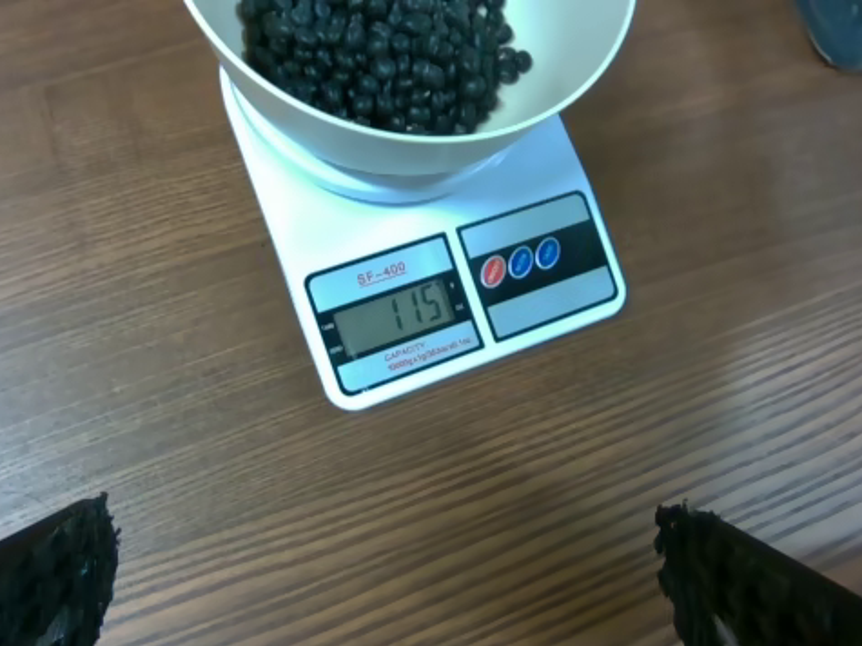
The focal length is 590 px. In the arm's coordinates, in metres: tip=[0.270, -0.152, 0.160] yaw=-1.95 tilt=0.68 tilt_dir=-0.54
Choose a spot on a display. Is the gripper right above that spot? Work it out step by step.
Display: pixel (403, 314)
Spot straight below the gripper: (348, 485)
Error right in the image ≈ 0.021 m
Error up in the image ≈ 0.074 m
Image right, in the arm's axes = (cos(yaw), sin(yaw)) = (cos(-1.95), sin(-1.95)) = (-0.370, -0.929)
Image up, in the arm's axes = (-sin(yaw), cos(yaw)) = (0.929, -0.370)
Move = error right × image right + error up × image up = 0.021 × (-0.370, -0.929) + 0.074 × (0.929, -0.370) = (0.061, -0.047) m
Goal = tip + move = (0.270, -0.152) + (0.061, -0.047) = (0.331, -0.199) m
Distance to move = √(0.061² + (-0.047)²) = 0.077 m
Lined up (within 0.02 m)? 0.077 ≥ 0.02, so no
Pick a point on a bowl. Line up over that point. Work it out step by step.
Bowl: pixel (572, 29)
Spot straight below the gripper: (348, 485)
Error right in the image ≈ 0.083 m
Error up in the image ≈ 0.186 m
Image right, in the arm's axes = (cos(yaw), sin(yaw)) = (cos(-1.95), sin(-1.95)) = (-0.370, -0.929)
Image up, in the arm's axes = (-sin(yaw), cos(yaw)) = (0.929, -0.370)
Move = error right × image right + error up × image up = 0.083 × (-0.370, -0.929) + 0.186 × (0.929, -0.370) = (0.142, -0.146) m
Goal = tip + move = (0.270, -0.152) + (0.142, -0.146) = (0.412, -0.298) m
Distance to move = √(0.142² + (-0.146)²) = 0.204 m
Lined up to begin with (within 0.02 m)? 0.204 ≥ 0.02, so no
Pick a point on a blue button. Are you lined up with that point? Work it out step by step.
Blue button: pixel (548, 254)
Spot straight below the gripper: (348, 485)
Error right in the image ≈ 0.090 m
Error up in the image ≈ 0.107 m
Image right, in the arm's axes = (cos(yaw), sin(yaw)) = (cos(-1.95), sin(-1.95)) = (-0.370, -0.929)
Image up, in the arm's axes = (-sin(yaw), cos(yaw)) = (0.929, -0.370)
Move = error right × image right + error up × image up = 0.090 × (-0.370, -0.929) + 0.107 × (0.929, -0.370) = (0.066, -0.123) m
Goal = tip + move = (0.270, -0.152) + (0.066, -0.123) = (0.336, -0.275) m
Distance to move = √(0.066² + (-0.123)²) = 0.140 m
Lined up (within 0.02 m)? 0.140 ≥ 0.02, so no
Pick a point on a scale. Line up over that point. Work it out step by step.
Scale: pixel (450, 269)
Spot straight below the gripper: (348, 485)
Error right in the image ≈ 0.042 m
Error up in the image ≈ 0.097 m
Image right, in the arm's axes = (cos(yaw), sin(yaw)) = (cos(-1.95), sin(-1.95)) = (-0.370, -0.929)
Image up, in the arm's axes = (-sin(yaw), cos(yaw)) = (0.929, -0.370)
Move = error right × image right + error up × image up = 0.042 × (-0.370, -0.929) + 0.097 × (0.929, -0.370) = (0.075, -0.075) m
Goal = tip + move = (0.270, -0.152) + (0.075, -0.075) = (0.345, -0.227) m
Distance to move = √(0.075² + (-0.075)²) = 0.106 m
Lined up to begin with (within 0.02 m)? 0.106 ≥ 0.02, so no
